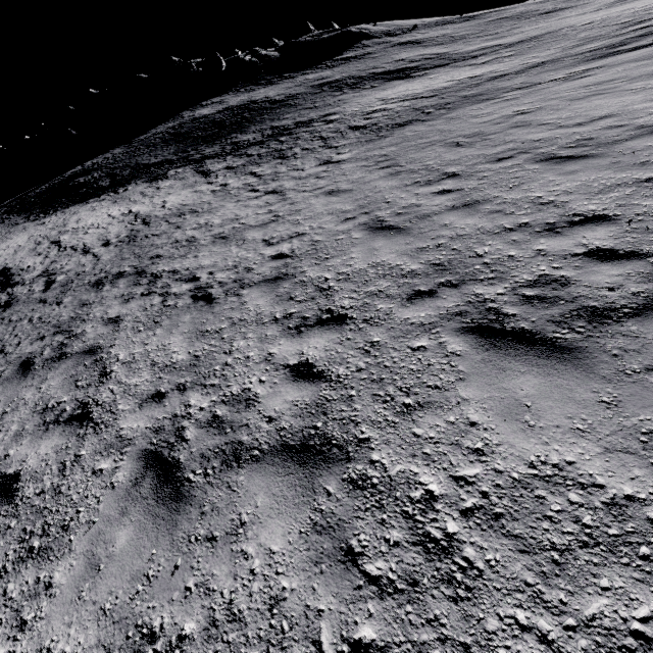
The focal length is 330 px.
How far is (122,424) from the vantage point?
14.7 ft

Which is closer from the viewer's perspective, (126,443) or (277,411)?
(277,411)

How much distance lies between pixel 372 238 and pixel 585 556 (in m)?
5.77

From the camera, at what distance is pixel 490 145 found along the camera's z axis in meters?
9.27

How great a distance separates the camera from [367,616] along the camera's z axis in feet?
6.97

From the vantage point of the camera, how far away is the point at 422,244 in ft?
19.3

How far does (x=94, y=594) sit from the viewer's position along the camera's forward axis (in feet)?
9.15

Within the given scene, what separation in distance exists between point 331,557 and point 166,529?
165cm

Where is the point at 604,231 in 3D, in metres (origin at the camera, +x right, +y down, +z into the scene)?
(3.86, -1.33, 4.54)

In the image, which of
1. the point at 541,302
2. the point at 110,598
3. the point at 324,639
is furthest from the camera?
the point at 541,302

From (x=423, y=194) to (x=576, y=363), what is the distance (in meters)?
5.92

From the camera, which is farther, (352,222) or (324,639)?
(352,222)

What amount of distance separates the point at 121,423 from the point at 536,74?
22.4 meters

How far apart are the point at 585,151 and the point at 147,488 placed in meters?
9.77

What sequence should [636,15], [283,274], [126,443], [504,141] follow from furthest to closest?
1. [636,15]
2. [504,141]
3. [283,274]
4. [126,443]

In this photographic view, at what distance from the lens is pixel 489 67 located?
22781 mm

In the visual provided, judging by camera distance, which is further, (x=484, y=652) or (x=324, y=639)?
(x=324, y=639)

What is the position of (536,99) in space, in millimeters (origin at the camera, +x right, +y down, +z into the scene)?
(7741, -8382, 12055)

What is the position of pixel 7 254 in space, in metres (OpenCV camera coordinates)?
(-18.37, -4.14, 18.81)

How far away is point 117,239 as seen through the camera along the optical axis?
50.1ft

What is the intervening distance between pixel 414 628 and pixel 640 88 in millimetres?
13956

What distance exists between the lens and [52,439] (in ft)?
15.5

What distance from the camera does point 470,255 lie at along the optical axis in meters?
5.11
